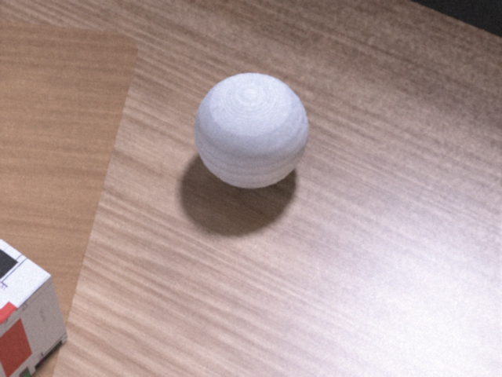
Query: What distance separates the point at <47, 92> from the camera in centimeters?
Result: 70.5 centimetres
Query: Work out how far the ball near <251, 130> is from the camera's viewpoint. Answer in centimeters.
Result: 62.2 centimetres
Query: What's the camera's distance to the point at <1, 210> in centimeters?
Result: 66.0 centimetres
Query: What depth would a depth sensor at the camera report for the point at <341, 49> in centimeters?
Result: 71.8 centimetres
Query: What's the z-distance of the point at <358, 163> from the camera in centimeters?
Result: 67.3 centimetres
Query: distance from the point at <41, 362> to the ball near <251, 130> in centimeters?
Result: 14.5 centimetres
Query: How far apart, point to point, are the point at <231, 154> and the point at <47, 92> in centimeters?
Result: 13.1 centimetres
